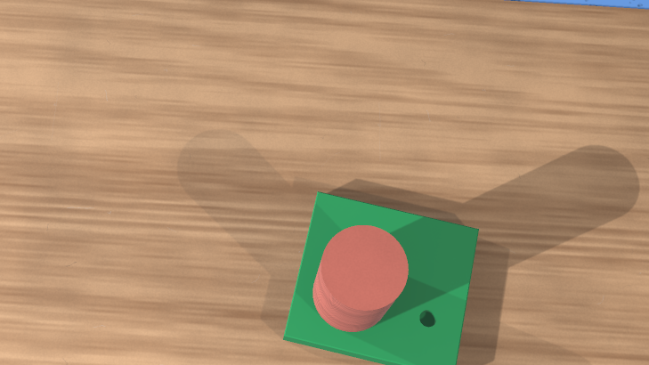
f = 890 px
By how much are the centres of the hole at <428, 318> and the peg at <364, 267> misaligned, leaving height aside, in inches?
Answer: 1.3
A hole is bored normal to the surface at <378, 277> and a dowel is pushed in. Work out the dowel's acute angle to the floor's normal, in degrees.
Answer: 0
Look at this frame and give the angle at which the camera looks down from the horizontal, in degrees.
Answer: 71
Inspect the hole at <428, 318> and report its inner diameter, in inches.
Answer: 0.3
